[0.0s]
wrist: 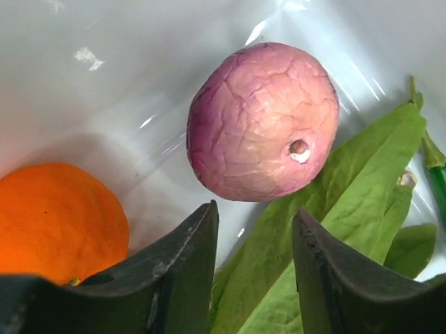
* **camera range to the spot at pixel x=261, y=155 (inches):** 5.6
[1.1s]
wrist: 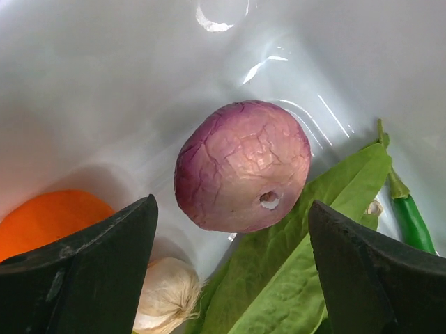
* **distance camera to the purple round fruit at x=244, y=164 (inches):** 5.1
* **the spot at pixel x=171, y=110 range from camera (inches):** 7.3
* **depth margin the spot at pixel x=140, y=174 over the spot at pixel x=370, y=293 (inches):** 4.6
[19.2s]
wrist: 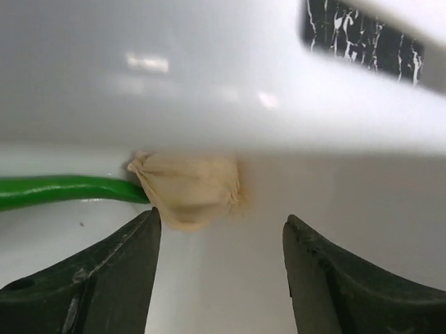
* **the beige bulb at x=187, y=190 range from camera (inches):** 6.3
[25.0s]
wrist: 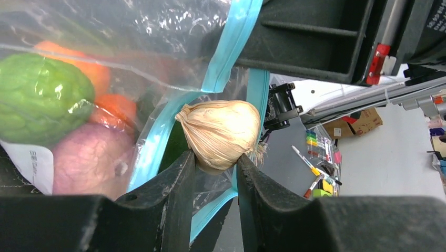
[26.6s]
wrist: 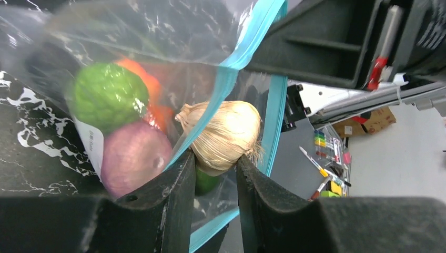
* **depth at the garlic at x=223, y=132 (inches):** 5.2
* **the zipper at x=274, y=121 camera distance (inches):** 6.8
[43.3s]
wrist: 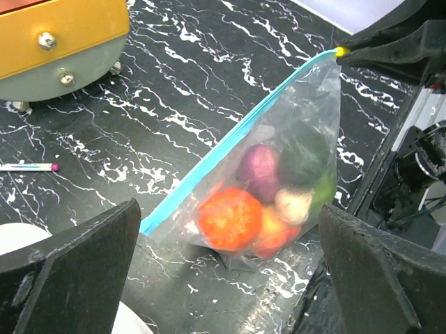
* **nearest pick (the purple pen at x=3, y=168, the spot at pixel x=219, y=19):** purple pen at x=3, y=168
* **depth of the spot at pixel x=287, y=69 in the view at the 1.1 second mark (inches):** 7.2
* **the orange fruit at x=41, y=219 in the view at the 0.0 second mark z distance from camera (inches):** 6.0
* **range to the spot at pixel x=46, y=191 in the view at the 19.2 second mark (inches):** 5.9
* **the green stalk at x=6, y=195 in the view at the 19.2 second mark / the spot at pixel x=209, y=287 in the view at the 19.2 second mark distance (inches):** 4.8
